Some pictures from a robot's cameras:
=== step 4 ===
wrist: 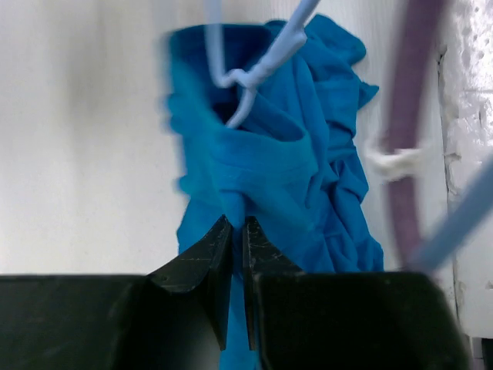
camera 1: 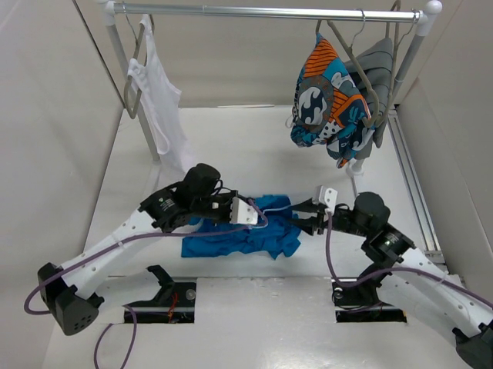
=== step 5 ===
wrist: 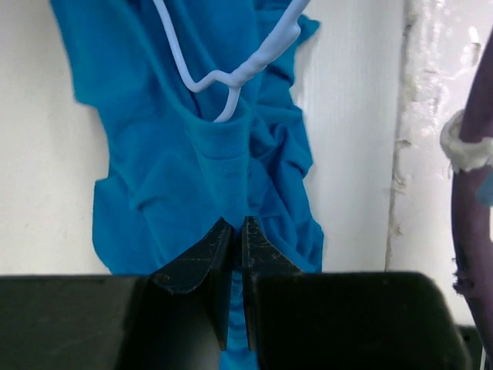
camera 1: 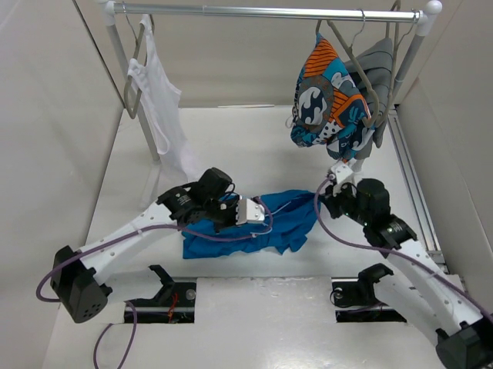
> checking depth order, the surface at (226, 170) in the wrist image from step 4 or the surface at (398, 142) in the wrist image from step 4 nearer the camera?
surface at (226, 170) in the wrist image from step 4
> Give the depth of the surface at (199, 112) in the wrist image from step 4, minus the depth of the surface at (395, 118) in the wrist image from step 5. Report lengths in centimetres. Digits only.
-10.5
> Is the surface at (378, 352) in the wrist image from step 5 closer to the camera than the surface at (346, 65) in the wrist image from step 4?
yes
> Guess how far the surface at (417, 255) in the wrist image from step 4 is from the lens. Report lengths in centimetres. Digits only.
29.0
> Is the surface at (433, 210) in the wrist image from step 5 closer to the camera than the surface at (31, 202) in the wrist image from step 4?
yes
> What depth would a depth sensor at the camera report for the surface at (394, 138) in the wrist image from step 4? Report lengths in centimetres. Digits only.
29.2
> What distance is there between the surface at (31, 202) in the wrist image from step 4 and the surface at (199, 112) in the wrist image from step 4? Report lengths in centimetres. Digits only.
47.9
